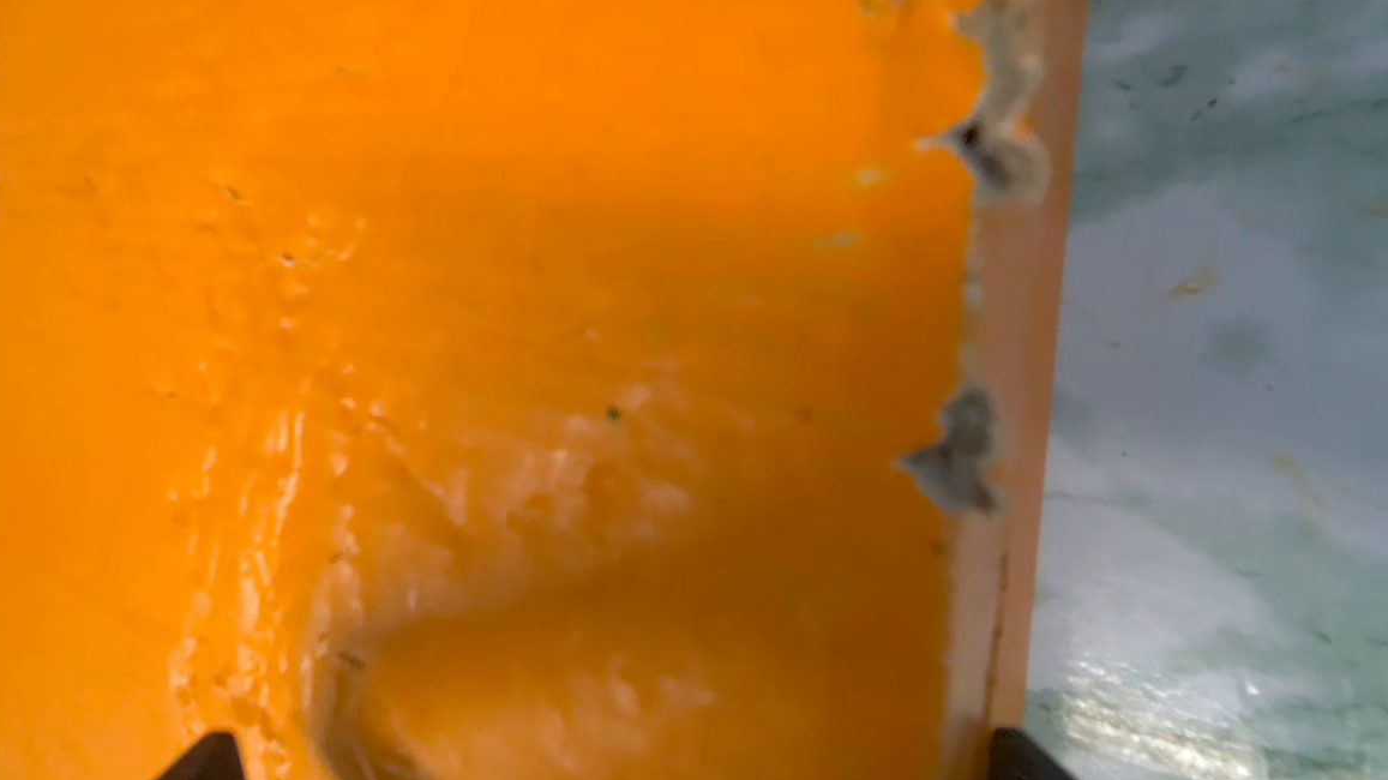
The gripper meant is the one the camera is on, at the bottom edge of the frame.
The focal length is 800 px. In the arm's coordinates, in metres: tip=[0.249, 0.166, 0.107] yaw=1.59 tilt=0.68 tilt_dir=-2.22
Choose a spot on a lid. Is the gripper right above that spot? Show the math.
Lid: at (390, 737)
Where the gripper would land: (594, 777)
Error right in the picture ~ -0.024 m
Error up in the picture ~ 0.001 m
Picture right, in the arm's axes = (cos(yaw), sin(yaw)) = (cos(1.59), sin(1.59)) = (-0.019, 1.000)
Picture up, in the arm's axes = (-sin(yaw), cos(yaw)) = (-1.000, -0.019)
Move = error right * picture right + error up * picture up = -0.024 * (-0.019, 1.000) + 0.001 * (-1.000, -0.019) = (-0.001, -0.024) m
Target = tip + move = (0.249, 0.166) + (-0.001, -0.024) = (0.248, 0.142) m
Length of the move = sqrt((-0.001)**2 + (-0.024)**2) = 0.024 m
Lined up (within 0.02 m)? 0.024 >= 0.02, so no
